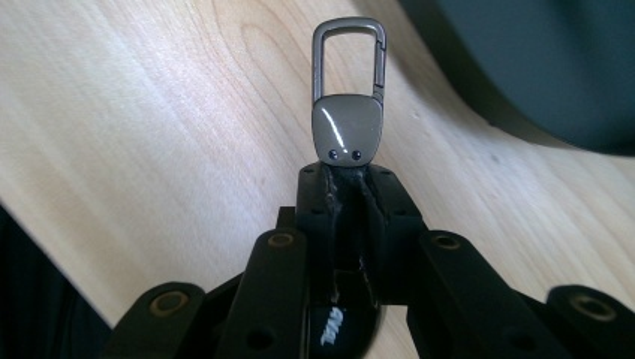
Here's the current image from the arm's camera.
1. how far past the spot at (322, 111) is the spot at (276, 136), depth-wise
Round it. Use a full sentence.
Relative to the spot at (322, 111), the spot at (276, 136) is further back by 0.05 m.
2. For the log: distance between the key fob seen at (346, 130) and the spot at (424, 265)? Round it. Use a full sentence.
A straight line from the key fob seen at (346, 130) to the spot at (424, 265) would be 0.04 m long.
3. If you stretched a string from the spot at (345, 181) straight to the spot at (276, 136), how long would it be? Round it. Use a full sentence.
The estimated distance from the spot at (276, 136) to the spot at (345, 181) is 0.05 m.
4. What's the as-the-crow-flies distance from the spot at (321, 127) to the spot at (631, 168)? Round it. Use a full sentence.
The distance separating the spot at (321, 127) and the spot at (631, 168) is roughly 0.15 m.
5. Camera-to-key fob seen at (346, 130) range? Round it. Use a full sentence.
The distance from the camera to the key fob seen at (346, 130) is 0.09 m.
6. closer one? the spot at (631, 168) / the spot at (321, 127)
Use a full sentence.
Measured from the camera, the closer of the spot at (631, 168) and the spot at (321, 127) is the spot at (321, 127).
